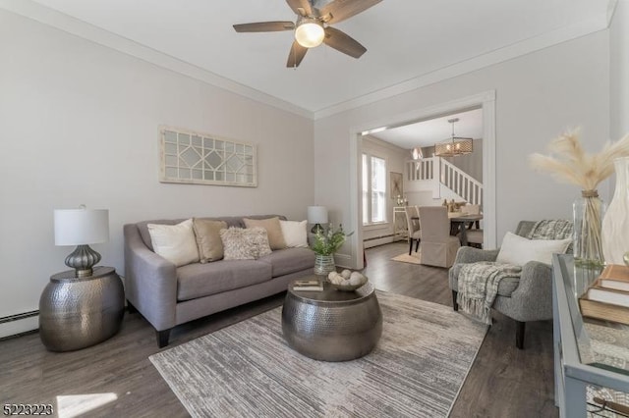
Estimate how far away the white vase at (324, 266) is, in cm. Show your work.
Edges: (324, 254), (324, 276)
True size ≈ 18.5 cm
Size in the image = 276 - 254 = 22 px
Focal length ≈ 250 px
Distance = focal length × true size / size in the image = 250 × 18.5 / 22 = 210.2 cm
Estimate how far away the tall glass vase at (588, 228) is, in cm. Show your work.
Edges: (588, 192), (588, 265)
True size ≈ 33.2 cm
Size in the image = 265 - 192 = 73 px
Distance = focal length × true size / size in the image = 250 × 33.2 / 73 = 113.7 cm
